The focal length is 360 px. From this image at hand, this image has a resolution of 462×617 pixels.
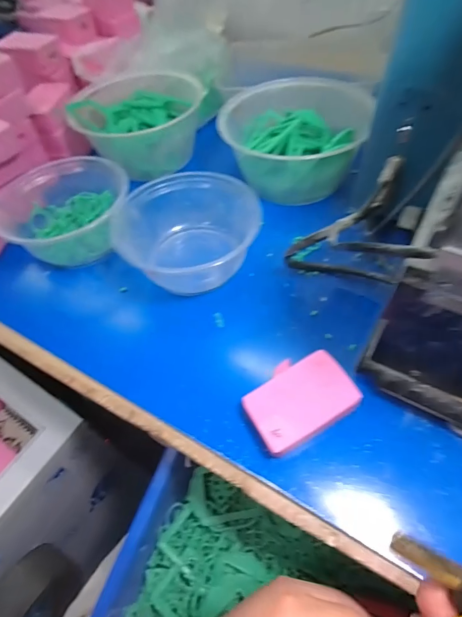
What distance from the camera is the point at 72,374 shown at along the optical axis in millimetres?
311

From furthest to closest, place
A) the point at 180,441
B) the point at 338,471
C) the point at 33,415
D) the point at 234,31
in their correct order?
1. the point at 234,31
2. the point at 33,415
3. the point at 180,441
4. the point at 338,471

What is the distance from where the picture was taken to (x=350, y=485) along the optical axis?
0.787ft

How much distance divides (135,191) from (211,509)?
1.039 ft

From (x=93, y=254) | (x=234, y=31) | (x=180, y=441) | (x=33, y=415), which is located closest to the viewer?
(x=180, y=441)

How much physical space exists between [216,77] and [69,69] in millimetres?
196

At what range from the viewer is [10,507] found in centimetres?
40.0

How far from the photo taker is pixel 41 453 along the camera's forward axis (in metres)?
0.426

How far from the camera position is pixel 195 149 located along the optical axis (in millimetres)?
486

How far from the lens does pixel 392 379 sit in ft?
0.863

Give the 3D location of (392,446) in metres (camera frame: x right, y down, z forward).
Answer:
(0.113, 0.096, 0.250)

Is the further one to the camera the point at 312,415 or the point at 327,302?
the point at 327,302

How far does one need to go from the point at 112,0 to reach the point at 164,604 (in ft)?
2.308

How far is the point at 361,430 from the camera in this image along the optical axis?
25.8 cm

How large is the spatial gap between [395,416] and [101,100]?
0.507 m

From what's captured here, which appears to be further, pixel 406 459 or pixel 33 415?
pixel 33 415

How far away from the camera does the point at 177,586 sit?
31.6 cm

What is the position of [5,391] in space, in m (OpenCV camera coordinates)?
(-0.311, 0.115, 0.495)

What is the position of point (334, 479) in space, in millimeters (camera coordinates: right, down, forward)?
(70, 116, 243)

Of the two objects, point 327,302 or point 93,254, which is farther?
point 93,254

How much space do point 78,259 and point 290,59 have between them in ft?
1.737

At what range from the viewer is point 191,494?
0.348 m

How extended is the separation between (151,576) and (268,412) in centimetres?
21.2
